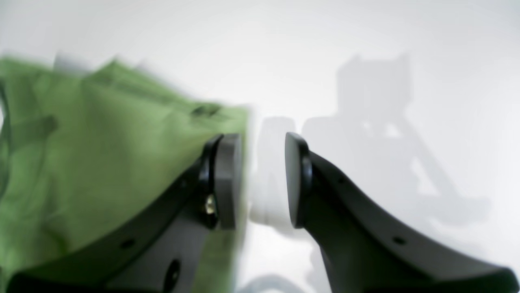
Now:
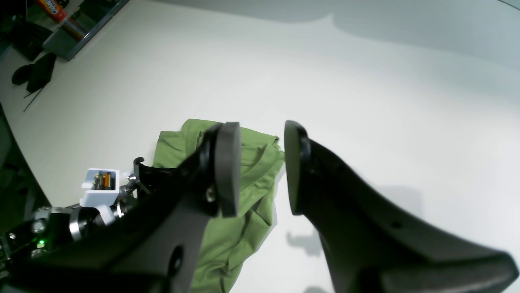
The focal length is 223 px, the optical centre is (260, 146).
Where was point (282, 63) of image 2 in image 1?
out of view
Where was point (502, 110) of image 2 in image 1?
out of view
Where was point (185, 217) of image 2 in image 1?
on the gripper
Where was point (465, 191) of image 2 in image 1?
out of view
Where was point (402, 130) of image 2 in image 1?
out of view
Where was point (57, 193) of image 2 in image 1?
out of view
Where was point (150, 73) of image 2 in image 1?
[45, 18]
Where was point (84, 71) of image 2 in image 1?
out of view
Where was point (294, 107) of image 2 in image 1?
[355, 138]
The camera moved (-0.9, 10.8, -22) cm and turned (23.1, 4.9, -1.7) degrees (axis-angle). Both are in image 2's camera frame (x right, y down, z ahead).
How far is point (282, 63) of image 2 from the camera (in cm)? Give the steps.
In image 1: out of view, so can't triangulate
Depth by eye ≈ 38.3 cm
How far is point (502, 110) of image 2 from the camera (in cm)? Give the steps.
In image 1: out of view, so can't triangulate
Depth by eye ≈ 27.1 cm
